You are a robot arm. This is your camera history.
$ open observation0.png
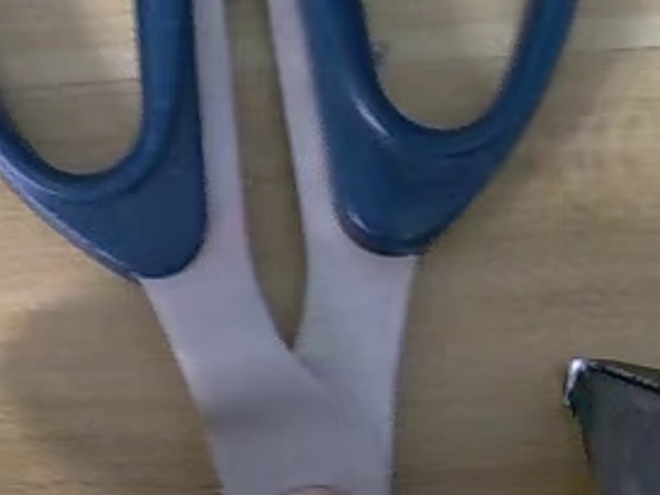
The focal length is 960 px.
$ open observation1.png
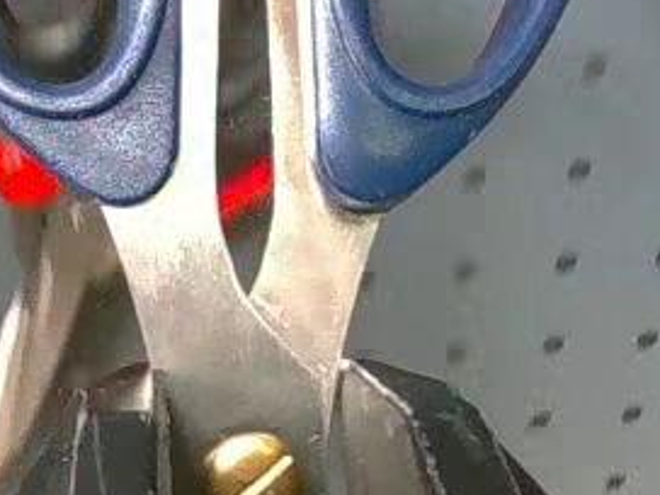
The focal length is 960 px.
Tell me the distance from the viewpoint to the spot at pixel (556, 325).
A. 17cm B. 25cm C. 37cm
B
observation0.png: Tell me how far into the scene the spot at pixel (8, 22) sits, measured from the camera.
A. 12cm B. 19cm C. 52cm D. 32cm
A
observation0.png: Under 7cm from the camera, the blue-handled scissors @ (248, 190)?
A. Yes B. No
B
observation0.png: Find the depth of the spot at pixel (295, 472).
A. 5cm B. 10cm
B
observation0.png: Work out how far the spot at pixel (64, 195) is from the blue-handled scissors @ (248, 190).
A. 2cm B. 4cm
A
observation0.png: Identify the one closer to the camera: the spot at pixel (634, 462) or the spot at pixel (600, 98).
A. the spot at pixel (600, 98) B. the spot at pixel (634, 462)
B
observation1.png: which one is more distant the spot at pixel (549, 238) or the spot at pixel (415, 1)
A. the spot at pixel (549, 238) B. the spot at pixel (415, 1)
A
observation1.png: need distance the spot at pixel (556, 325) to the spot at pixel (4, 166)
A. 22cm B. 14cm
B
